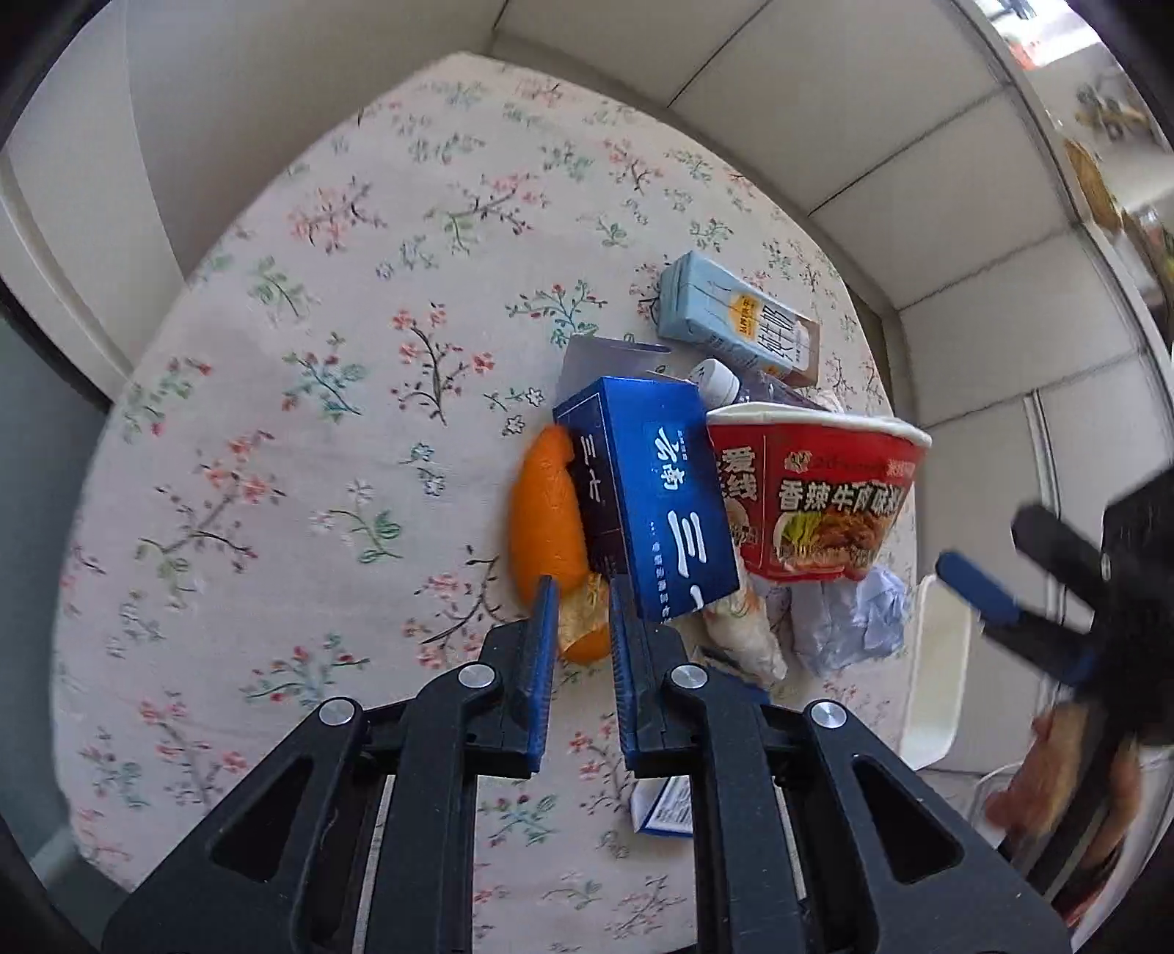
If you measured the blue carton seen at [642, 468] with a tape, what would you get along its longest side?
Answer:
about 4.1 in
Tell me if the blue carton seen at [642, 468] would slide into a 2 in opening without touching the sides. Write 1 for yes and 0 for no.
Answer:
0
